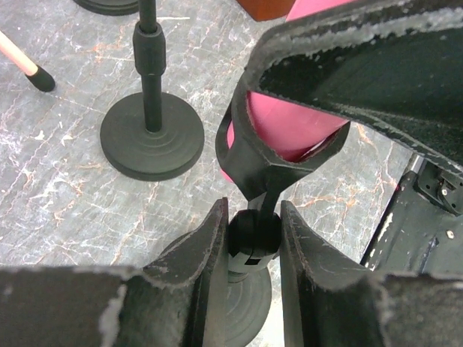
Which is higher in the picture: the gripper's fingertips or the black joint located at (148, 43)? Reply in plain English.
The black joint located at (148, 43) is higher in the picture.
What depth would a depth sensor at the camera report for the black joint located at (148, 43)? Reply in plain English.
It's about 236 mm away.
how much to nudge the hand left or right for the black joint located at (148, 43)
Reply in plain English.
Should be 79 mm left.
